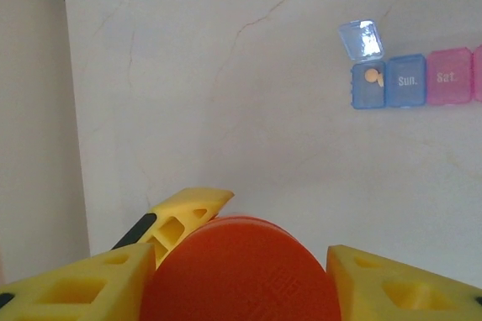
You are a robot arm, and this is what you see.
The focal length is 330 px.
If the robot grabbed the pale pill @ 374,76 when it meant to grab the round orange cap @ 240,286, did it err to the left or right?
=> right
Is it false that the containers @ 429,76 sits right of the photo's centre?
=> no
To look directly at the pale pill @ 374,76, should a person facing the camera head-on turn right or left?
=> left
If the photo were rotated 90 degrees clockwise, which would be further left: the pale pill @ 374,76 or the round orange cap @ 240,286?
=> the round orange cap
